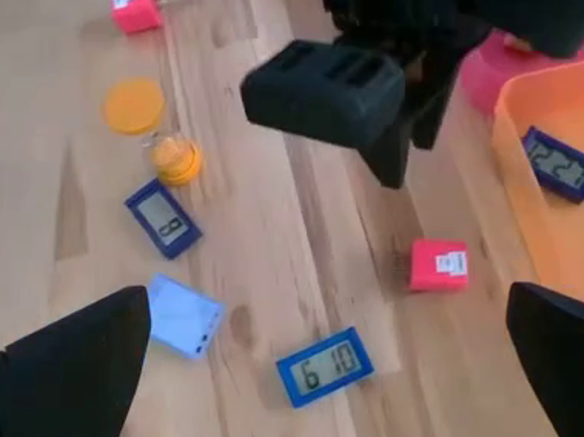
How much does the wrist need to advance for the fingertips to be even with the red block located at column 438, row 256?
221 mm

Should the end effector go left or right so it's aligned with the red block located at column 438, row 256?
right

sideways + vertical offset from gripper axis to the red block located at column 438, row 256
right by 92 mm and down by 93 mm

